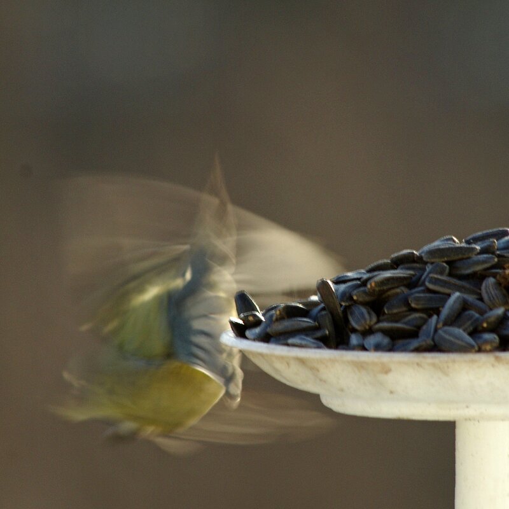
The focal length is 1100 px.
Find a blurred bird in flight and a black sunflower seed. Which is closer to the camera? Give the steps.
Blurred bird in flight: pixel (175, 309), depth ≈ 26.4 cm
Black sunflower seed: pixel (333, 307), depth ≈ 18.3 cm
Compare the depths: 18.3 < 26.4
Closer: black sunflower seed
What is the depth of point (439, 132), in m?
0.307
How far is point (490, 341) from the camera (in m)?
0.167
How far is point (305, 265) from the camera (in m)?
0.286
